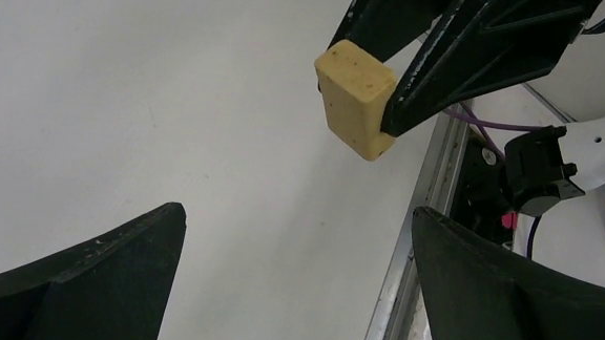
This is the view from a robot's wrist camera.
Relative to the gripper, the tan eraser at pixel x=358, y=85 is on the right.
